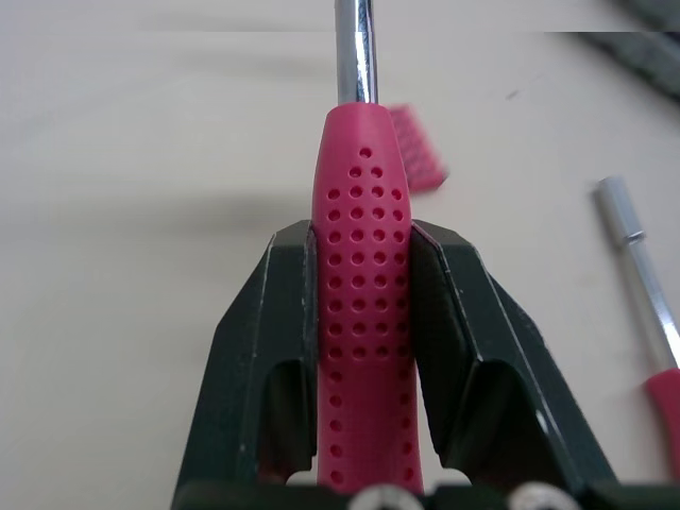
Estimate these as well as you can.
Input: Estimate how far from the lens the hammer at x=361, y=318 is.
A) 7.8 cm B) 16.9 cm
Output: A
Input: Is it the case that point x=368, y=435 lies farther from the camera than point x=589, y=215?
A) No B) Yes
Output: A
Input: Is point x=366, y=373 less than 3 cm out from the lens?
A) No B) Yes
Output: A
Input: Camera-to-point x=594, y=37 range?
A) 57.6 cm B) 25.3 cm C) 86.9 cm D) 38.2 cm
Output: B
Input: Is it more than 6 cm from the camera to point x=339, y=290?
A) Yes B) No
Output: A
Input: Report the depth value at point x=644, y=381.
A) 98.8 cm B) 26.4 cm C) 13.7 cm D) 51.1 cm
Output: C
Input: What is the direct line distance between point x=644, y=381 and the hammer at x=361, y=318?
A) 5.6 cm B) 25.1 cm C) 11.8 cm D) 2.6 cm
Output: C
